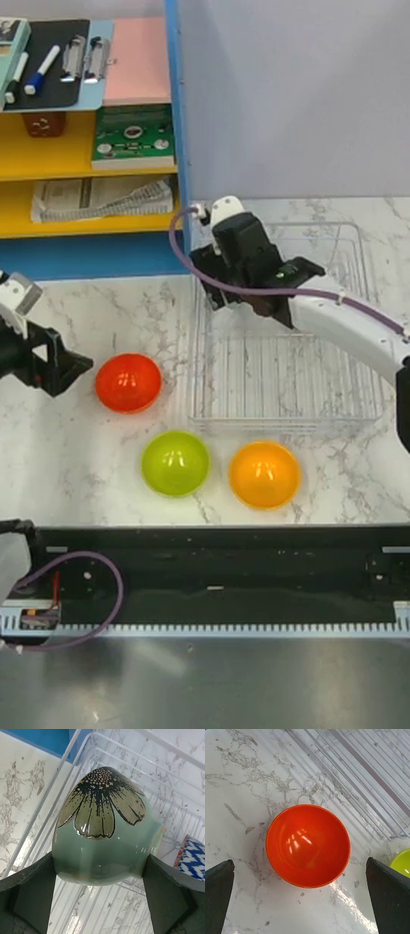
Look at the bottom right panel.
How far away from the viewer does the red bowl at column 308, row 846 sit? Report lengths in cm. 33.0 centimeters.
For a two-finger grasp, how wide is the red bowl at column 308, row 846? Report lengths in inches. 4.4 inches.
